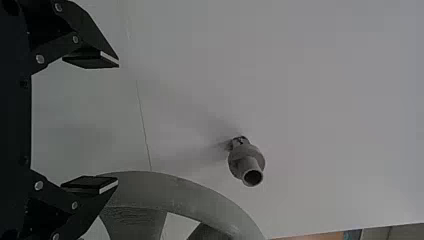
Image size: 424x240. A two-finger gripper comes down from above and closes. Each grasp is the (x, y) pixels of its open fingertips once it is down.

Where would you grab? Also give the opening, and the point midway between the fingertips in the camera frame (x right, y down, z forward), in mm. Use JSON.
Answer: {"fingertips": [[226, 169], [271, 161]], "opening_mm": 81, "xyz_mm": [67, 79, 386]}

